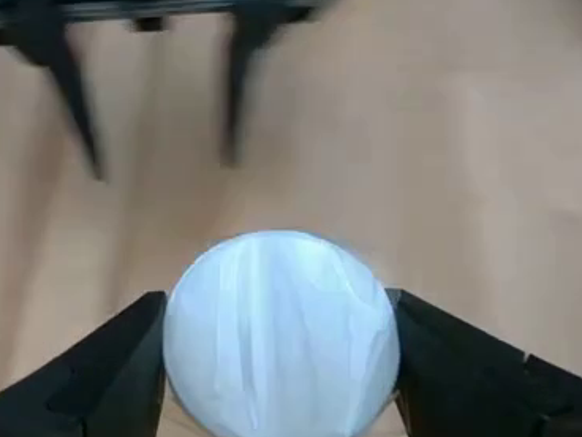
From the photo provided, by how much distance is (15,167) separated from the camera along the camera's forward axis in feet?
0.91

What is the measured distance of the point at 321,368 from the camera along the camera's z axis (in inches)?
3.55

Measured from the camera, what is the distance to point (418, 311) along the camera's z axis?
9.8 centimetres

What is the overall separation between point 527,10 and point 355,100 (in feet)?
0.51

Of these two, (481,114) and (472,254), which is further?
(481,114)

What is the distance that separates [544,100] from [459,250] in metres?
0.13

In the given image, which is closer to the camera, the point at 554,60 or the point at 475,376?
the point at 475,376

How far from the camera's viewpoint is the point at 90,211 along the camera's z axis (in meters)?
0.27

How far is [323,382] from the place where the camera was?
0.09m

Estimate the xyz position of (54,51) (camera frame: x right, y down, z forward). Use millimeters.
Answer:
(-104, -74, 213)

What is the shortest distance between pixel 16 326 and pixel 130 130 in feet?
0.43

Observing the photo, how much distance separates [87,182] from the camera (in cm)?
28.0

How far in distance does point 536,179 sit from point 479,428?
0.28 m

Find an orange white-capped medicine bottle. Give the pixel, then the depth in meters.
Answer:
(282, 341), 0.092 meters

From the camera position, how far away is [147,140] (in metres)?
0.30

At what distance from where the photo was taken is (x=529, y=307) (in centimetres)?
28.1

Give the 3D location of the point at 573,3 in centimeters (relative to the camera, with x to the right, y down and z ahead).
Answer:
(19.8, -15.3, 39.4)

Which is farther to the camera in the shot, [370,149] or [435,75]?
[435,75]
